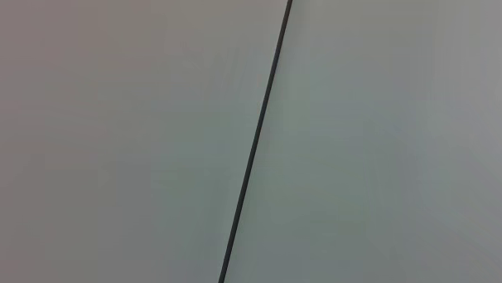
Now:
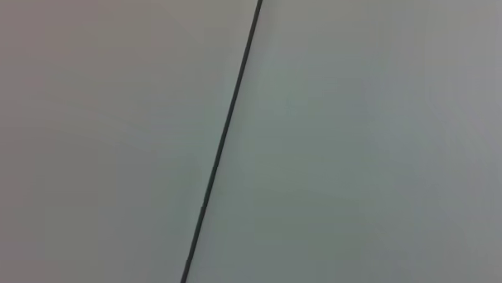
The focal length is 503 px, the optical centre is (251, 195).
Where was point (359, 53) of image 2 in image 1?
[389, 46]
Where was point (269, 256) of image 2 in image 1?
[294, 263]
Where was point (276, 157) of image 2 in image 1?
[300, 157]
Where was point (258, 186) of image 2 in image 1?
[281, 188]
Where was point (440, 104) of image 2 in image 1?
[478, 100]
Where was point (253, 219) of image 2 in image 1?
[277, 224]
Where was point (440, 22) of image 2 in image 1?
[476, 13]
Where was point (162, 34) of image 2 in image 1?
[180, 28]
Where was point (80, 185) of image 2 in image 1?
[93, 188]
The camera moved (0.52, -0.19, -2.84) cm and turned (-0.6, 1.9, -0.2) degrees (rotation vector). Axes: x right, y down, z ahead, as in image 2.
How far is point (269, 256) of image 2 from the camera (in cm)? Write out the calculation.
Match in image 1: (294, 263)
Lens distortion: small
With the camera's turn undone = (294, 263) rotated by (0.6, -1.9, 0.2) degrees = (277, 258)
Parallax in x = 277 − 269 = 8 px, too small to triangulate
Depth by eye ≈ 43.6 cm
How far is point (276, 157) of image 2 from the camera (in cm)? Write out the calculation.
Match in image 1: (300, 157)
Lens distortion: small
With the camera's turn undone = (300, 157) rotated by (0.6, -1.9, 0.2) degrees = (283, 152)
Parallax in x = 283 − 276 = 7 px, too small to triangulate
Depth by eye ≈ 46.2 cm
